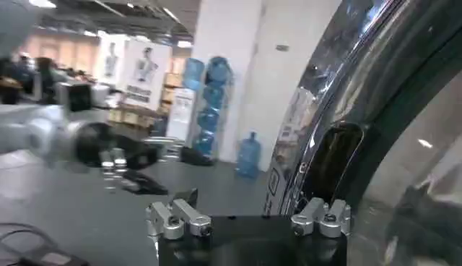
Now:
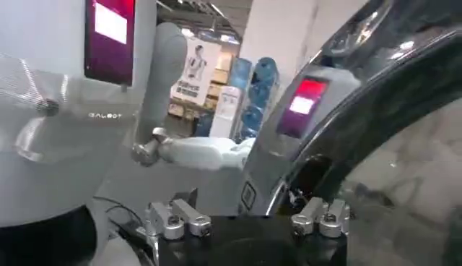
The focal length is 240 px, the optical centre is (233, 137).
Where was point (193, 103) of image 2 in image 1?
[146, 109]
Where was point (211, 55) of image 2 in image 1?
[160, 57]
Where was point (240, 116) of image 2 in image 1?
[195, 118]
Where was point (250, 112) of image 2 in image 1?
[206, 114]
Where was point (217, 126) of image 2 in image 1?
[173, 130]
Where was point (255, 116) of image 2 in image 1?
[212, 118]
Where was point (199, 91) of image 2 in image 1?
[151, 96]
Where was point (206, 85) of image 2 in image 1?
[158, 89]
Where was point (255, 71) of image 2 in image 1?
[207, 71]
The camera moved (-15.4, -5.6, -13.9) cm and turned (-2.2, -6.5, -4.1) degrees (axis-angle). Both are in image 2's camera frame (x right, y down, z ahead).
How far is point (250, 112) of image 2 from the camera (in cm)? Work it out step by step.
In image 1: (206, 114)
Lens distortion: small
With the camera's turn undone = (206, 114) rotated by (2.2, 6.5, 4.1) degrees = (235, 104)
Parallax in x = 235 - 250 = -15 px
Pixels from centre = 235 - 233 = 2 px
Depth = (focal length × move right - pixels from centre × move ahead) / parallax = (240 × (-15.4) - 2 × (-13.9)) / (-15) = (-3696 - (-27.8)) / (-15) = -3668.2 / (-15) = 244.5 cm
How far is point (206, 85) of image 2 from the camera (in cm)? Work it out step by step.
In image 1: (158, 89)
Lens distortion: small
With the camera's turn undone = (158, 89) rotated by (2.2, 6.5, 4.1) degrees = (190, 77)
Parallax in x = 190 - 206 = -16 px
Pixels from centre = 190 - 233 = -43 px
Depth = (focal length × move right - pixels from centre × move ahead) / parallax = (240 × (-15.4) - (-43) × (-13.9)) / (-16) = (-3696 - 597.7) / (-16) = -4293.7 / (-16) = 268.4 cm
